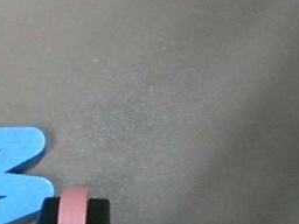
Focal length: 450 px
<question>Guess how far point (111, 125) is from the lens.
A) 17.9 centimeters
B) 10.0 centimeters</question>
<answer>A)</answer>
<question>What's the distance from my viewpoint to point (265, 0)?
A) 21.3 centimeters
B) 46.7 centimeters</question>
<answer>A)</answer>
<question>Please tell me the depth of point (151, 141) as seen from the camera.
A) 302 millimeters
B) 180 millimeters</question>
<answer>B)</answer>
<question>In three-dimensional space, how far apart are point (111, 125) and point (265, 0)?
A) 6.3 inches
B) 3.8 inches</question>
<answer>B)</answer>
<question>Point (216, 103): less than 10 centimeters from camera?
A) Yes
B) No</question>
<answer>B)</answer>
